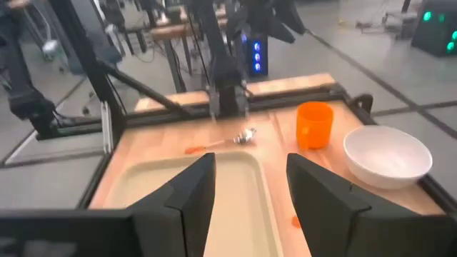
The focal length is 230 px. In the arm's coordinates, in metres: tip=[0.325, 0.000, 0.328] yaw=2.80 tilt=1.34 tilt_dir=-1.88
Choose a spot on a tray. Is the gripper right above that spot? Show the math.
Tray: pixel (235, 193)
Going straight down, the gripper lands: below the picture
Gap right in the picture ≈ -0.034 m
Gap up in the picture ≈ 0.261 m
Picture right, in the arm's axes = (cos(yaw), sin(yaw)) = (cos(2.80), sin(2.80)) = (-0.942, 0.335)
Picture up, in the arm's axes = (-sin(yaw), cos(yaw)) = (-0.335, -0.942)
Move = gap right × picture right + gap up × picture up = -0.034 × (-0.942, 0.335) + 0.261 × (-0.335, -0.942) = (-0.055, -0.257) m
Goal = tip + move = (0.325, 0.000) + (-0.055, -0.257) = (0.270, -0.257) m
Distance to move = √((-0.055)² + (-0.257)²) = 0.263 m
Lined up (within 0.02 m)? 0.263 ≥ 0.02, so no
